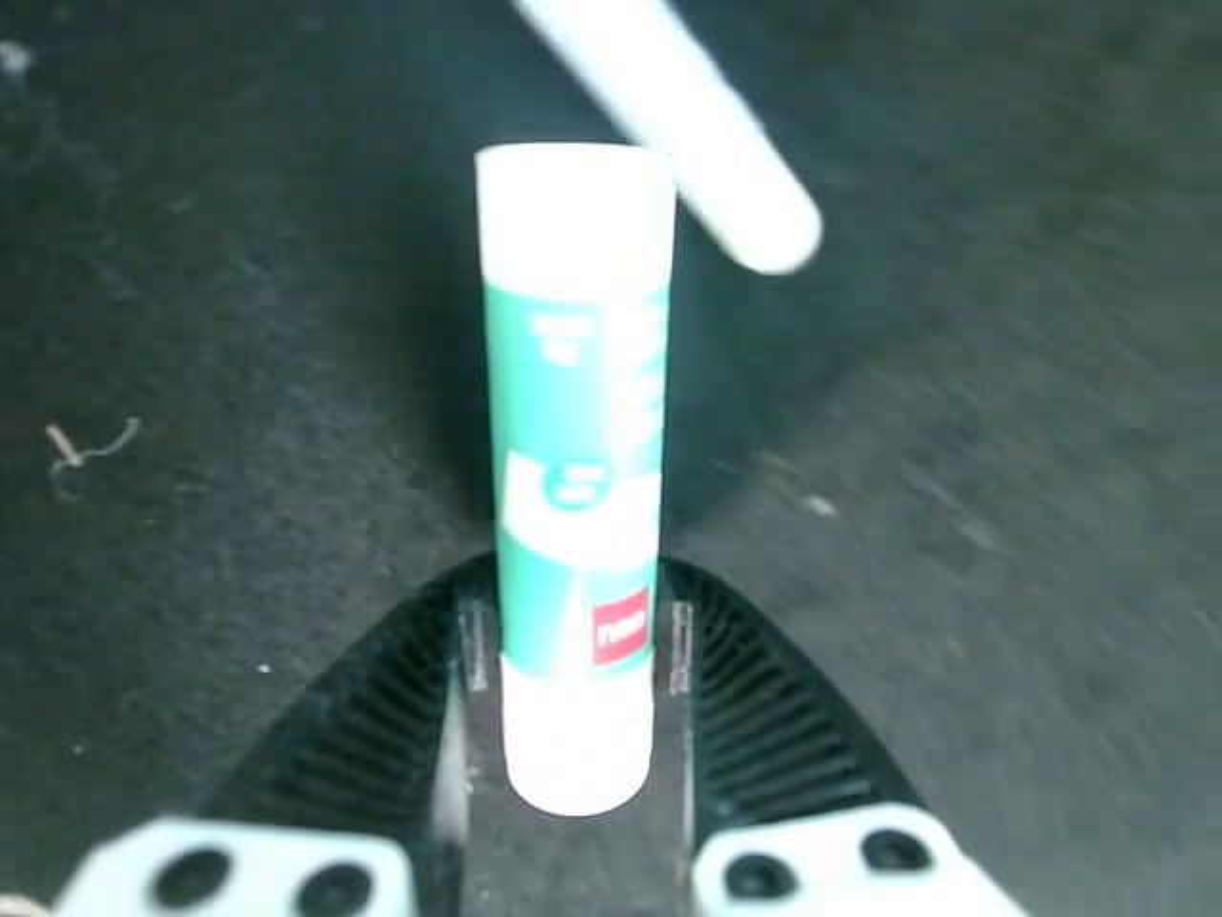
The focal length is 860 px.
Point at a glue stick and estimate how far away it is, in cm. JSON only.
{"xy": [575, 214], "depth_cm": 10.0}
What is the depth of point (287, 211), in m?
0.117
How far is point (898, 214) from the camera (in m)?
0.123
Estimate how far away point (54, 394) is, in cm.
12.5
